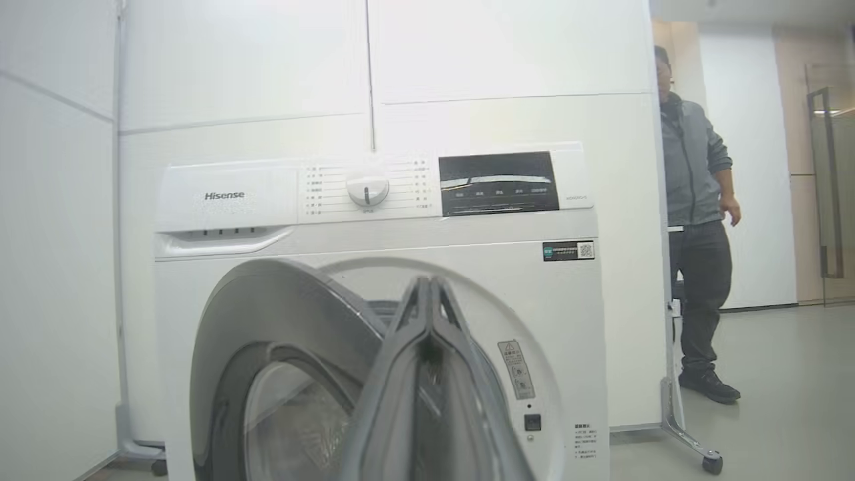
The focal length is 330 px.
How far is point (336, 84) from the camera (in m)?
0.980
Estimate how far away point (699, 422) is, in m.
1.163
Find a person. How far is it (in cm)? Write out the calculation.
Position in the image: (695, 201)
Edges: (695, 103), (716, 401)
Apparent span = √((716 − 695)² + (401 − 103)²) = 299 px
Real span ≈ 123.7 cm
Distance = focal length × real span / apparent span = 330 × 123.7 / 299 = 136.5 cm
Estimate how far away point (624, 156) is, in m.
1.033
